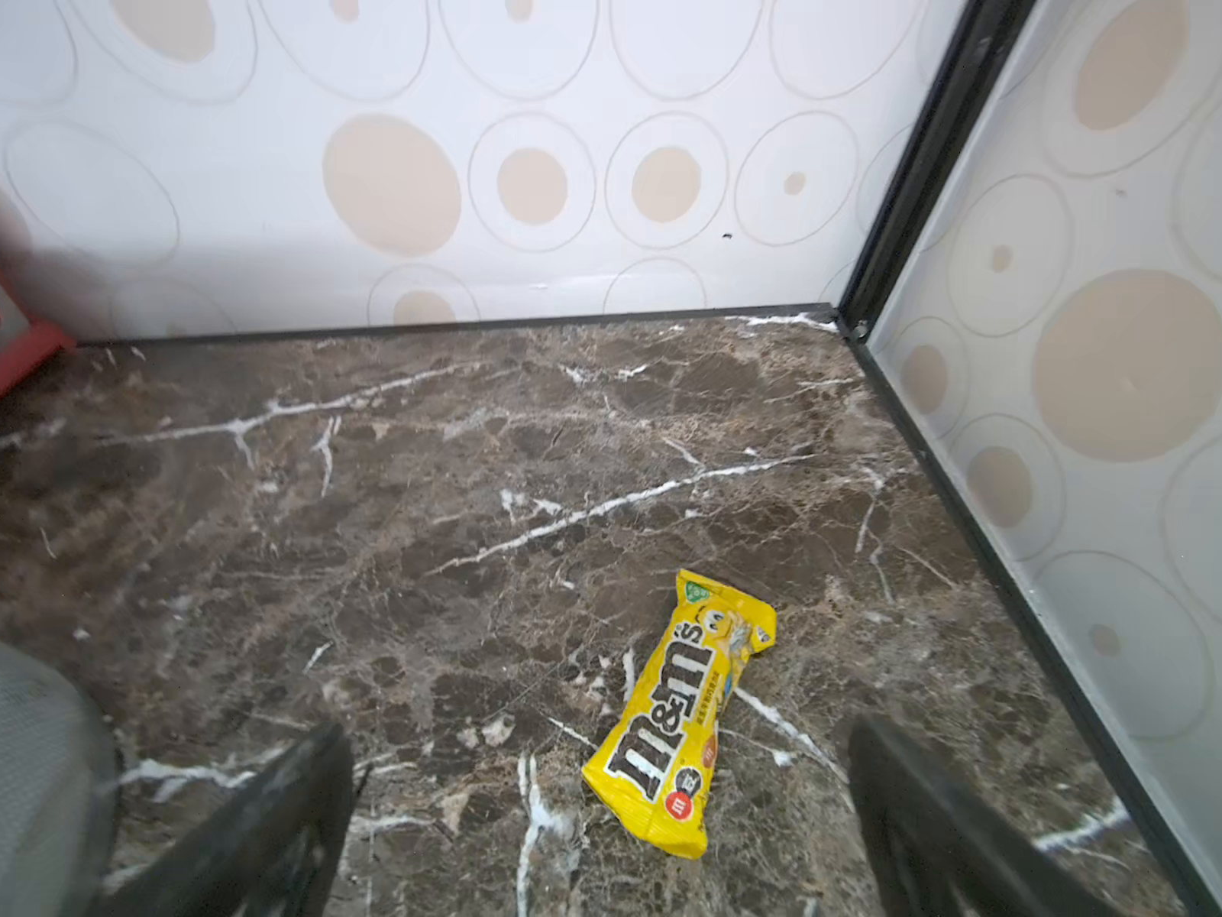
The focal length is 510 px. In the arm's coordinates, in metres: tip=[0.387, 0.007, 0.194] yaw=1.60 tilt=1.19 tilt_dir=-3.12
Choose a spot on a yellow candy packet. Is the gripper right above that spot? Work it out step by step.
Yellow candy packet: at (651, 772)
Going straight down, the gripper lands at: (598, 864)
Error right in the image ≈ 0.024 m
Error up in the image ≈ 0.030 m
Image right, in the arm's axes = (cos(yaw), sin(yaw)) = (cos(1.60), sin(1.60)) = (-0.029, 1.000)
Image up, in the arm's axes = (-sin(yaw), cos(yaw)) = (-1.000, -0.029)
Move = error right × image right + error up × image up = 0.024 × (-0.029, 1.000) + 0.030 × (-1.000, -0.029) = (-0.031, 0.023) m
Goal = tip + move = (0.387, 0.007) + (-0.031, 0.023) = (0.356, 0.030) m
Length of the move = √((-0.031)² + 0.023²) = 0.039 m
Lined up (within 0.02 m)? 0.039 ≥ 0.02, so no
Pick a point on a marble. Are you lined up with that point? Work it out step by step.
Marble: at (381, 533)
Going straight down, the gripper lands at: (598, 864)
Error right in the image ≈ -0.141 m
Error up in the image ≈ 0.159 m
Image right, in the arm's axes = (cos(yaw), sin(yaw)) = (cos(1.60), sin(1.60)) = (-0.029, 1.000)
Image up, in the arm's axes = (-sin(yaw), cos(yaw)) = (-1.000, -0.029)
Move = error right × image right + error up × image up = -0.141 × (-0.029, 1.000) + 0.159 × (-1.000, -0.029) = (-0.155, -0.146) m
Goal = tip + move = (0.387, 0.007) + (-0.155, -0.146) = (0.232, -0.139) m
Length of the move = √((-0.155)² + (-0.146)²) = 0.213 m
Lined up (within 0.02 m)? 0.213 ≥ 0.02, so no
